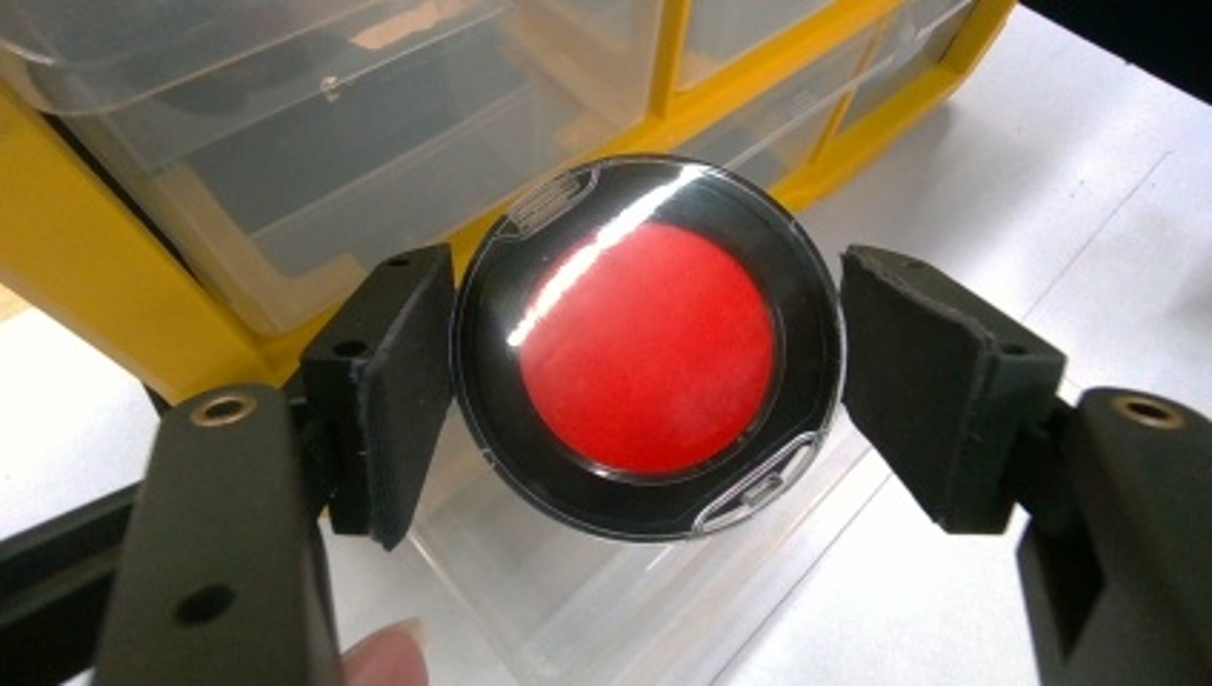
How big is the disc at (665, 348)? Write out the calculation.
Real size ≈ 5.5 cm
Endpoints: (455, 348), (841, 348)
Apparent size = 841 − 455 = 386 px
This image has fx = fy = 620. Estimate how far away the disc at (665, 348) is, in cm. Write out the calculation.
Depth = focal length × real size / apparent size = 620 × 5.5 / 386 = 8.8 cm
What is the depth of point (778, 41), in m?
0.19
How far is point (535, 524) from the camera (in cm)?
23.8
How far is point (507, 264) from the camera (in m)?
0.09
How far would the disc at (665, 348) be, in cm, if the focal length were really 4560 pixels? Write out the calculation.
Depth = focal length × real size / apparent size = 4560 × 5.5 / 386 = 65.0 cm
